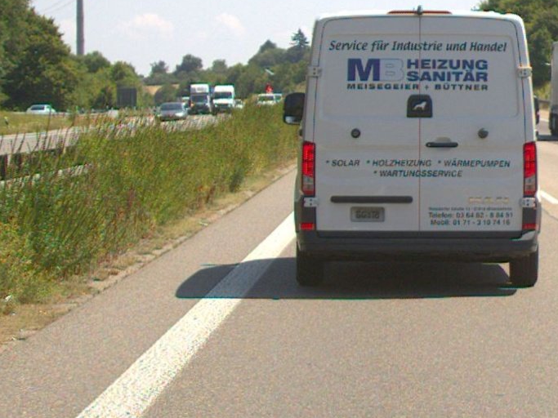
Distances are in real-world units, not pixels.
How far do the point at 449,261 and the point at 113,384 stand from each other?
20.7 feet

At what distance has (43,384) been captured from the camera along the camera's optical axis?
15.3 meters

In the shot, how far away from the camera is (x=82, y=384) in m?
15.4

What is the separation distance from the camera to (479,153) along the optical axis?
2118cm

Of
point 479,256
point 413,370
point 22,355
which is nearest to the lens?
point 413,370

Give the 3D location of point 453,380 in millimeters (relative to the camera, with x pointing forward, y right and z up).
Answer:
(15552, 968, -949)

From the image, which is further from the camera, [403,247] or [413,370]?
[403,247]

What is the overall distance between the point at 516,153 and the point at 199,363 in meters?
5.33

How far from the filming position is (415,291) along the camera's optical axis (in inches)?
902

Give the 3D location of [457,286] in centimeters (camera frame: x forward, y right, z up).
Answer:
(2335, 149, -65)

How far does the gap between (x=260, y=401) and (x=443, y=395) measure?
106 cm

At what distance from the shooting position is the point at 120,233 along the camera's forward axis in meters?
27.2

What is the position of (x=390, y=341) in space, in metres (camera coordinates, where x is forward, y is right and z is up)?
(18.00, 0.71, -0.85)

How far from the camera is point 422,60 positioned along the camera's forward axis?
2122 cm

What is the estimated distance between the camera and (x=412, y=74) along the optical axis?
2125cm

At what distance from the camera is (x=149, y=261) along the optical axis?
88.6 ft

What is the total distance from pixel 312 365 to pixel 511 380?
141 cm

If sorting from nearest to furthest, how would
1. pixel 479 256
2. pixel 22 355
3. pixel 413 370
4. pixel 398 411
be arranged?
pixel 398 411
pixel 413 370
pixel 22 355
pixel 479 256

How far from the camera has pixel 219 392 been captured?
14943 millimetres

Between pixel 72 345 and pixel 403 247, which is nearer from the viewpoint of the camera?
pixel 72 345

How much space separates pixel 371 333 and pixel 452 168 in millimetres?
2793

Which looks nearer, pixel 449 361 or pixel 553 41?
pixel 449 361

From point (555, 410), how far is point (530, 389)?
1.04 metres
